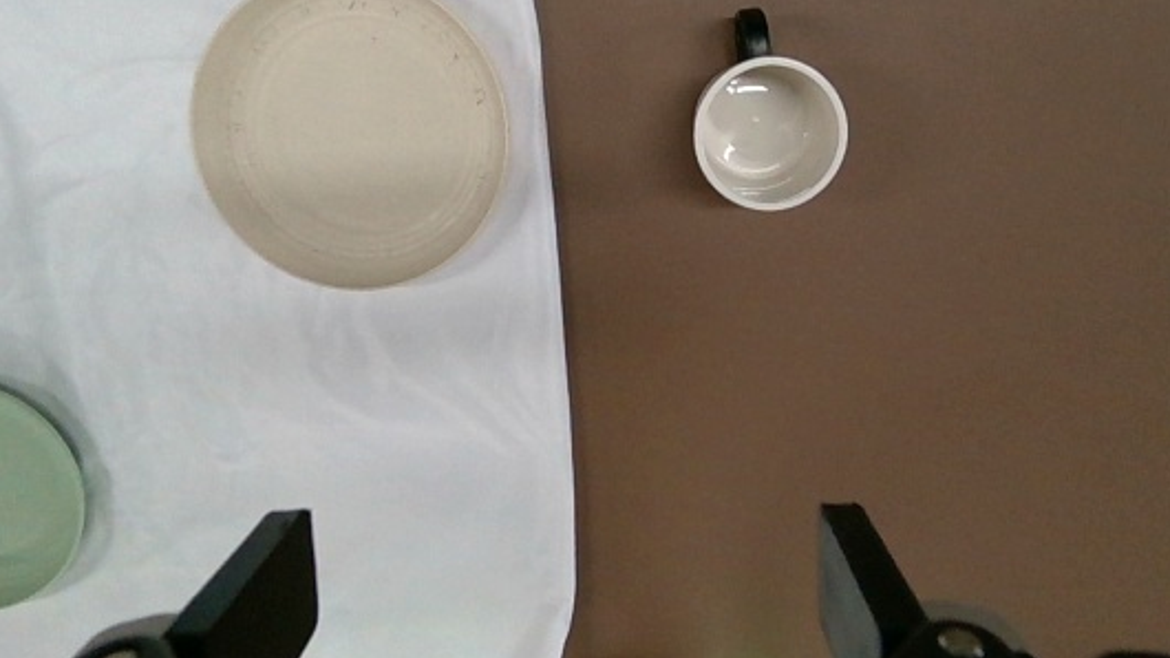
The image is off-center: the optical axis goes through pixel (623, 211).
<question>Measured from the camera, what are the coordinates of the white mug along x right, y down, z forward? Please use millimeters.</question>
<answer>104, -55, 604</answer>
